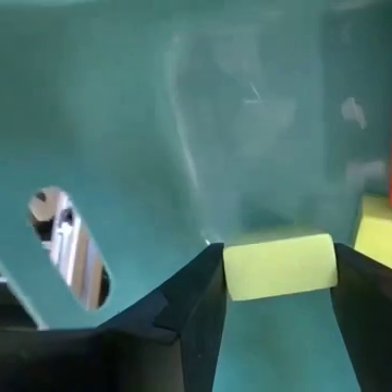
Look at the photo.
Operator: Measure the gap from the fingertips to the small yellow-green block at [280, 265]. (in mm) Reply in plain English.
Robot: I'd put it at 15 millimeters.
